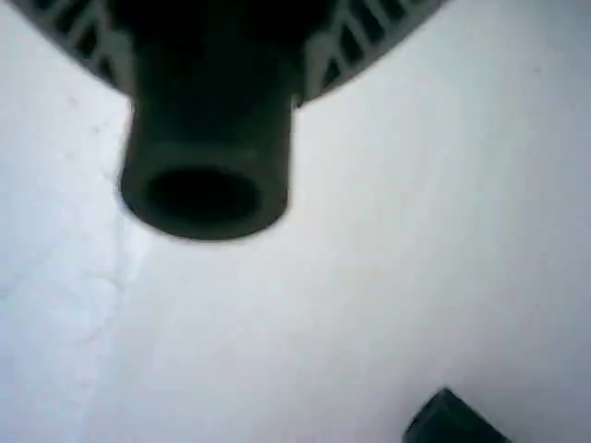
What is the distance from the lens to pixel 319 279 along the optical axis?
0.265 metres

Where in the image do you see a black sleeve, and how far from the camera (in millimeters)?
(207, 161), 55 millimeters

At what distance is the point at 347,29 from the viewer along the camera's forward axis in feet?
0.224

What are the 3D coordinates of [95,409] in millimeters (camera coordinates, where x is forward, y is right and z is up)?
(271, -136, -122)

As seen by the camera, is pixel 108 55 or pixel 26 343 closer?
pixel 108 55

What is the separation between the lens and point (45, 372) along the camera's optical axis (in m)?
0.264

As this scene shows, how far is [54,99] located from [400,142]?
0.202 meters

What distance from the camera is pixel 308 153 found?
9.88 inches

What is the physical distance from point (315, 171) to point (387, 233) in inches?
2.36

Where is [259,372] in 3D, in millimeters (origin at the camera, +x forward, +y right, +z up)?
(272, -30, -98)

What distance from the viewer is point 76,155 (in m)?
0.245

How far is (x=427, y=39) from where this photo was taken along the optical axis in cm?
24.2

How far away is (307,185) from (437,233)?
0.088 m

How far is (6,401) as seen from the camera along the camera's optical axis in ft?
0.870

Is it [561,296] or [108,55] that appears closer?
[108,55]

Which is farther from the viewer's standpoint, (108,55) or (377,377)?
(377,377)

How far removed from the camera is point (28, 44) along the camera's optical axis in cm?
23.3
